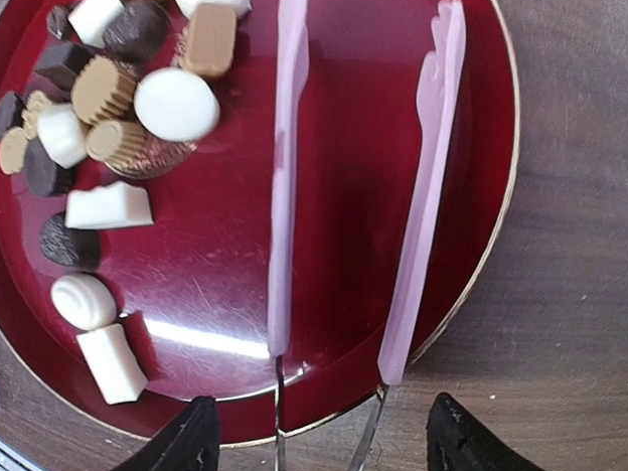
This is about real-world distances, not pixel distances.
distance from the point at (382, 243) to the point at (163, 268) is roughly ninety-four millimetres
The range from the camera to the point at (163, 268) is one hundred forty millimetres.
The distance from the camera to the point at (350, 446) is one hundred thirty-nine millimetres.
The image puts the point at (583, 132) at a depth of one hundred nineteen millimetres.
